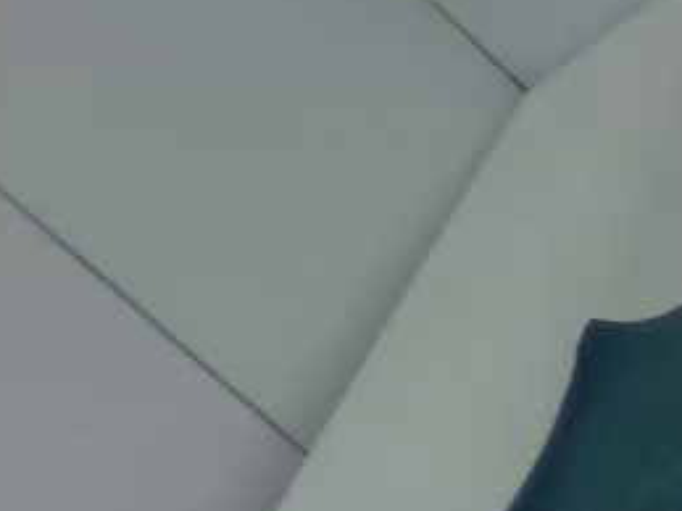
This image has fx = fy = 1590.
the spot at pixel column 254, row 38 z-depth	125 cm.
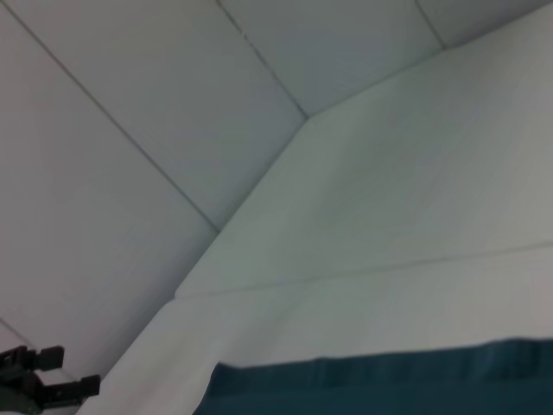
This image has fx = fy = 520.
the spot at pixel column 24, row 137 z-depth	93 cm.
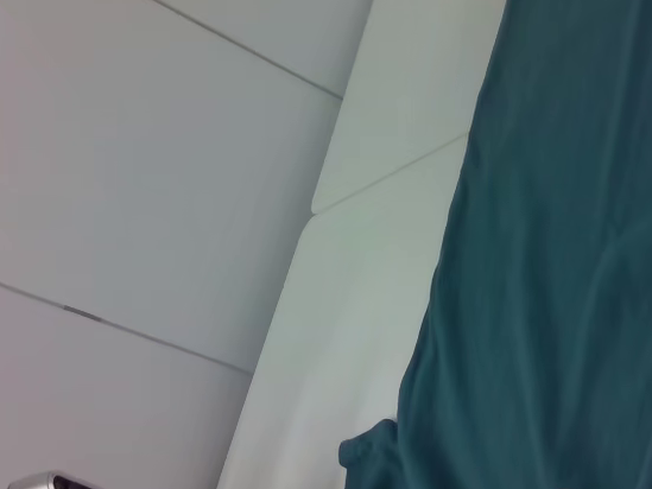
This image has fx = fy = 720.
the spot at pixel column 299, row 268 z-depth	85 cm.
